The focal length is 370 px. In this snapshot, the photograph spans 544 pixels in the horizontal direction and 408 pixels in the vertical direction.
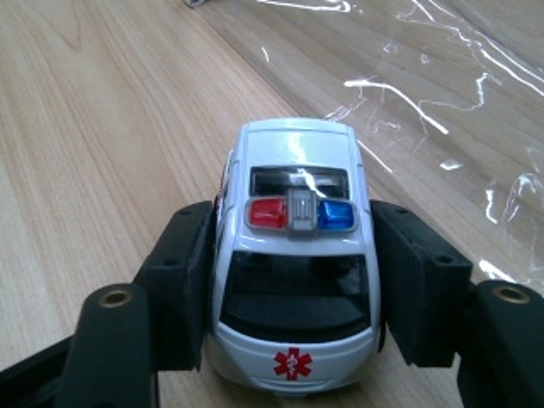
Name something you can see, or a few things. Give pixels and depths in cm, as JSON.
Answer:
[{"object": "white toy ambulance", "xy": [294, 255], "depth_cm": 7.6}]

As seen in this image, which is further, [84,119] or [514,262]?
[84,119]

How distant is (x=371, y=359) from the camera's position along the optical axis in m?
0.078

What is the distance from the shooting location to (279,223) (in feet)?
0.252

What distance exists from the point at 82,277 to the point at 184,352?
5.9 cm

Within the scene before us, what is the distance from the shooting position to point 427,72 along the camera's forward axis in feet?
0.523

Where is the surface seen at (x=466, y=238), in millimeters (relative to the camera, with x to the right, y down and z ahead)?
(62, 11, 119)

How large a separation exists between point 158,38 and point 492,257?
0.161m

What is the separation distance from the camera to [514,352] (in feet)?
0.172

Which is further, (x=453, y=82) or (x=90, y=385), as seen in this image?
(x=453, y=82)

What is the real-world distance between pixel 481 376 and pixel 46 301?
11.0 cm

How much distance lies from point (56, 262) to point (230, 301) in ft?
0.225

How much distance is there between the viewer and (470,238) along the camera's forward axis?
0.119 m

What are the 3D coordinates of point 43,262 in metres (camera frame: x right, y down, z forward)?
(-0.071, 0.018, 0.112)

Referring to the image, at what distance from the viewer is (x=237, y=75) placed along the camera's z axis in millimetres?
156

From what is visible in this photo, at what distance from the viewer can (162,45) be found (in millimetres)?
166

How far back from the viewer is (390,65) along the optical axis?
16.1 cm

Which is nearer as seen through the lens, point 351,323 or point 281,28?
point 351,323
